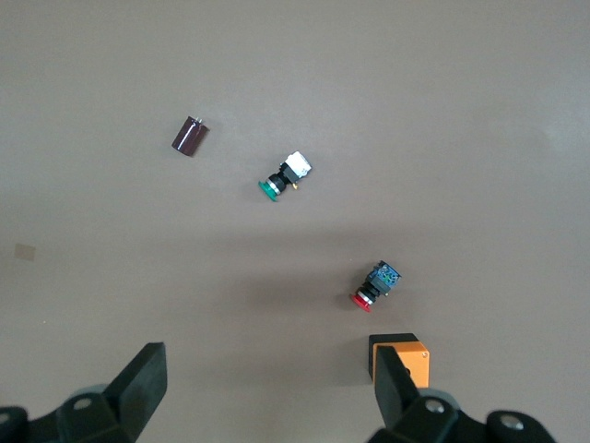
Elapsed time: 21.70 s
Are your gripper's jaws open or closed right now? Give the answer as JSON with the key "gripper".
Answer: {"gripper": "open"}
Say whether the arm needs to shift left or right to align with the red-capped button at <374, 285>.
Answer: Right.
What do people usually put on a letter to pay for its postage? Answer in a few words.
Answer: A postage stamp
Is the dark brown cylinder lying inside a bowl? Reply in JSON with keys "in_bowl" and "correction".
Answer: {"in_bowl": false, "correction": "There is no bowl; the dark brown cylinder lies directly on the plain grey surface."}
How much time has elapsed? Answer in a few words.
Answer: 21.70 s
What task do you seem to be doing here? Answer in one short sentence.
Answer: I seem to be getting ready to pick up small parts scattered on a flat surface.
